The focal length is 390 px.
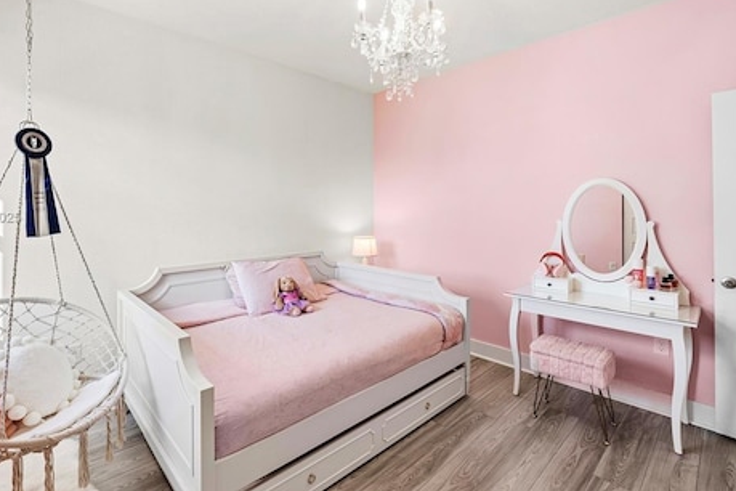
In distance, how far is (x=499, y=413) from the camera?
2743 mm

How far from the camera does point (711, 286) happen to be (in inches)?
103

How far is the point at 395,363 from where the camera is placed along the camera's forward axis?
89.8 inches

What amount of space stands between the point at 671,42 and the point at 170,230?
12.0ft

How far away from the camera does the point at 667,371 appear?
9.22ft

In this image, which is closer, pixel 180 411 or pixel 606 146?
pixel 180 411

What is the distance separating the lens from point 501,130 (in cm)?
338

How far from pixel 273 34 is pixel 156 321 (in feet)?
7.37

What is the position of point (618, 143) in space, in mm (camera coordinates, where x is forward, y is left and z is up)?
(2876, -1733, 732)

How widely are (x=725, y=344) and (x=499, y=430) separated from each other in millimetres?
1386

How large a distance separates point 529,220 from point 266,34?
2.56 meters

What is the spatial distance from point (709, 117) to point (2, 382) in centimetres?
393

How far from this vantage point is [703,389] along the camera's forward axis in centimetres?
270

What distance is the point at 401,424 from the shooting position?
92.8 inches

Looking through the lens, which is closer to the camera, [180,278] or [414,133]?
[180,278]

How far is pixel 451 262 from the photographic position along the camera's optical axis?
3.80 meters

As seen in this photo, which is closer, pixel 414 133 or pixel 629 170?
pixel 629 170

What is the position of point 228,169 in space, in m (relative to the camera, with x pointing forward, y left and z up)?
(3.08, 1.18, 0.64)

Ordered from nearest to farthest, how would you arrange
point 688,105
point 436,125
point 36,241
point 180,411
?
point 180,411
point 36,241
point 688,105
point 436,125

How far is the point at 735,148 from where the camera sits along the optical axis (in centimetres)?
240

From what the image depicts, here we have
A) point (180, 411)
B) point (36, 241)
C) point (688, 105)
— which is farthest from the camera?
point (688, 105)

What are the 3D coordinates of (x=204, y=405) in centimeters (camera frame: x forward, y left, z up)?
(143, 62, -59)

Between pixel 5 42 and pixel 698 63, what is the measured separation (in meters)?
4.22
